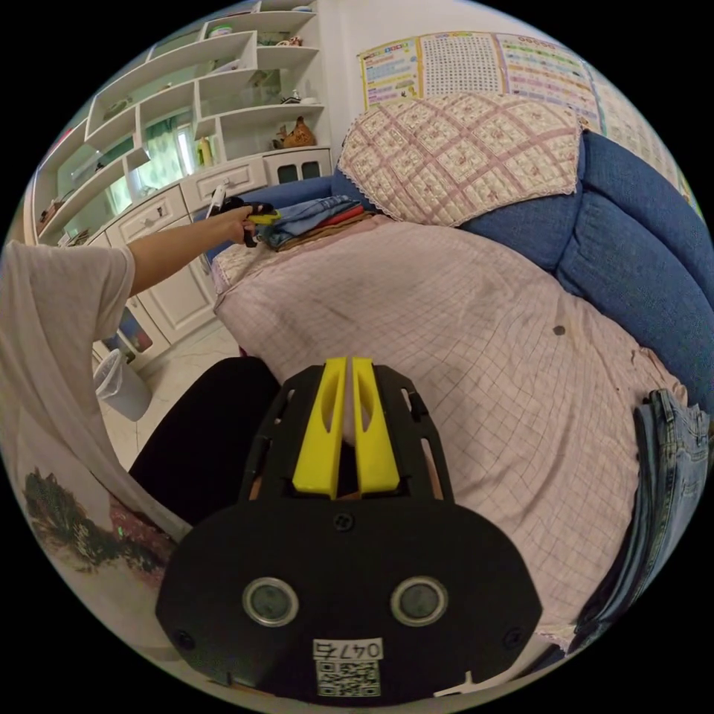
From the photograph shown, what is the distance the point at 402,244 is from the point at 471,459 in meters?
0.698

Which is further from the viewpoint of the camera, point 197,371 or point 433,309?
point 197,371

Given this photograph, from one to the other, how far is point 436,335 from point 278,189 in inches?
53.07

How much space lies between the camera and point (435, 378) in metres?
0.327

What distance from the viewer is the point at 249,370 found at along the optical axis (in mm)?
377

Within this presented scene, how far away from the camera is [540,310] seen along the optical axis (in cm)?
41.6

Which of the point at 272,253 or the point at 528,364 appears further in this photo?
the point at 272,253

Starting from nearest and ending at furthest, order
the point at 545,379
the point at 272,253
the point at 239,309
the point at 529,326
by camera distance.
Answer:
the point at 545,379, the point at 529,326, the point at 239,309, the point at 272,253

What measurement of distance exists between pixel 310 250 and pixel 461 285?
56.1cm

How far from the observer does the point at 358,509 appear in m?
0.049

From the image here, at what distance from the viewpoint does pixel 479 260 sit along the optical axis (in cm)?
58.6

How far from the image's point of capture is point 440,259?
59.0cm

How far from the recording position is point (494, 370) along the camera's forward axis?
31.2 centimetres

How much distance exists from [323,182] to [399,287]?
120.7 centimetres

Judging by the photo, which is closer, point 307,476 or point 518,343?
point 307,476

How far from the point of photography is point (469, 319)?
1.314ft

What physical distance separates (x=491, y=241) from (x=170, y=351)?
243.9cm

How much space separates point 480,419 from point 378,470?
275 millimetres

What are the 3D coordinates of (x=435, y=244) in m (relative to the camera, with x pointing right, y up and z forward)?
(0.268, 0.433, 0.657)

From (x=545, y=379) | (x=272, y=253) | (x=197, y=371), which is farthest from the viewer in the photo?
(x=197, y=371)

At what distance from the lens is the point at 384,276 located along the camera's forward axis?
1.773 feet

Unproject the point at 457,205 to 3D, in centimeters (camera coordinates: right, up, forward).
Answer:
(37.9, 62.7, 63.7)

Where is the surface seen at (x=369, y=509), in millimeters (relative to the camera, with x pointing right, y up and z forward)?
(2, -39, 49)
